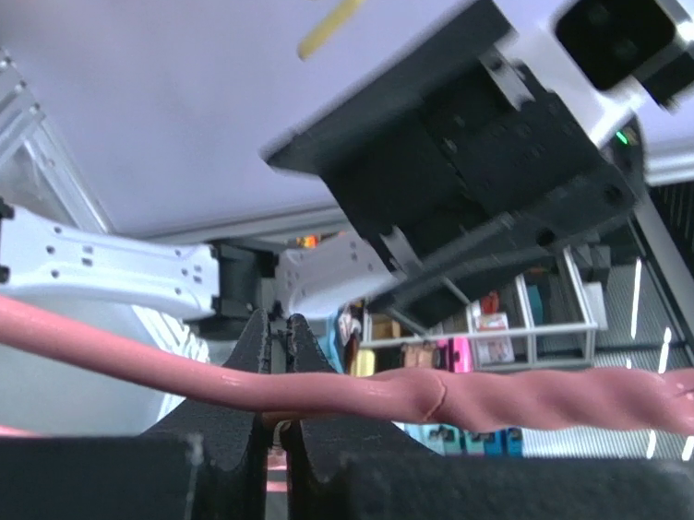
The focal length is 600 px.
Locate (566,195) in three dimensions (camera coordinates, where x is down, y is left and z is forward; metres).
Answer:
(-0.025, -0.081, 0.234)

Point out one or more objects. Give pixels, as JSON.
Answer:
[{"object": "pink hanger", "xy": [30, 331]}]

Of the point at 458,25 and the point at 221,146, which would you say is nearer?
the point at 458,25

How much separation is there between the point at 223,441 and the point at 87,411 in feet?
2.31

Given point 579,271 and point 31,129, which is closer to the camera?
point 31,129

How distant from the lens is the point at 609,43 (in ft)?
0.82

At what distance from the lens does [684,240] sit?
184.59 inches

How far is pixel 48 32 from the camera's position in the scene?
0.59 metres

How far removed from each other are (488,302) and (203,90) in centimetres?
420.0

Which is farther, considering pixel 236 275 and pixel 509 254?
pixel 236 275

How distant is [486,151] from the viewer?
252 millimetres

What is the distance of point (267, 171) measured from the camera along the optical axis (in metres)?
0.71

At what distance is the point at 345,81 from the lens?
2.040ft

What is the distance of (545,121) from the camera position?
249 mm

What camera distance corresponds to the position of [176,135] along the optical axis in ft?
2.21

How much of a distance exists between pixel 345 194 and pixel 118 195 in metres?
0.57

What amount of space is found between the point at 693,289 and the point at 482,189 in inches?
192.43

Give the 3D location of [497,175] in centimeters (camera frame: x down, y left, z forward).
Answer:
(-3.5, -6.1, 25.2)
